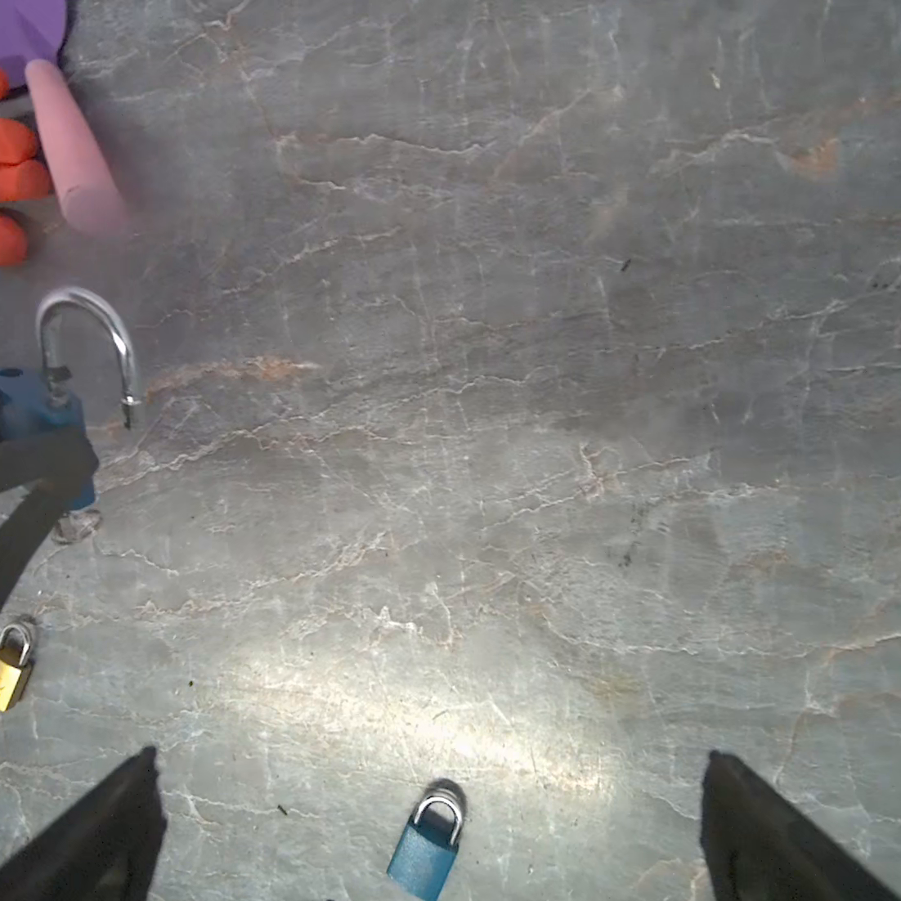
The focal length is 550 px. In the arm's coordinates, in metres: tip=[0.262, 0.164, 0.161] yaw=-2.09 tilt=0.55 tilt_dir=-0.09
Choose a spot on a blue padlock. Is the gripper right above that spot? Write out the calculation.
Blue padlock: pixel (429, 843)
Spot straight below the gripper: (507, 606)
Gap right in the image: about -0.032 m
Gap up in the image: about -0.095 m
Image right, in the arm's axes = (cos(yaw), sin(yaw)) = (cos(-2.09), sin(-2.09)) = (-0.496, -0.868)
Image up, in the arm's axes = (-sin(yaw), cos(yaw)) = (0.868, -0.496)
Move = gap right * image right + gap up * image up = -0.032 * (-0.496, -0.868) + (-0.095) * (0.868, -0.496) = (-0.067, 0.075) m
Goal = tip + move = (0.262, 0.164) + (-0.067, 0.075) = (0.195, 0.239) m
Distance to move = sqrt((-0.067)^2 + 0.075^2) = 0.101 m
Lined up (within 0.02 m)? 0.101 >= 0.02, so no
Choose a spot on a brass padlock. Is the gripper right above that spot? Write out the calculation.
Brass padlock: pixel (4, 672)
Spot straight below the gripper: (507, 606)
Gap right in the image: about -0.264 m
Gap up in the image: about -0.044 m
Image right, in the arm's axes = (cos(yaw), sin(yaw)) = (cos(-2.09), sin(-2.09)) = (-0.496, -0.868)
Image up, in the arm's axes = (-sin(yaw), cos(yaw)) = (0.868, -0.496)
Move = gap right * image right + gap up * image up = -0.264 * (-0.496, -0.868) + (-0.044) * (0.868, -0.496) = (0.093, 0.251) m
Goal = tip + move = (0.262, 0.164) + (0.093, 0.251) = (0.355, 0.415) m
Distance to move = sqrt(0.093^2 + 0.251^2) = 0.268 m
Lined up (within 0.02 m)? 0.268 >= 0.02, so no
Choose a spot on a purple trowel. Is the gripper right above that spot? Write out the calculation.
Purple trowel: pixel (4, 32)
Spot straight below the gripper: (507, 606)
Gap right in the image: about -0.267 m
Gap up in the image: about 0.277 m
Image right, in the arm's axes = (cos(yaw), sin(yaw)) = (cos(-2.09), sin(-2.09)) = (-0.496, -0.868)
Image up, in the arm's axes = (-sin(yaw), cos(yaw)) = (0.868, -0.496)
Move = gap right * image right + gap up * image up = -0.267 * (-0.496, -0.868) + 0.277 * (0.868, -0.496) = (0.373, 0.094) m
Goal = tip + move = (0.262, 0.164) + (0.373, 0.094) = (0.635, 0.258) m
Distance to move = sqrt(0.373^2 + 0.094^2) = 0.385 m
Lined up (within 0.02 m)? 0.385 >= 0.02, so no
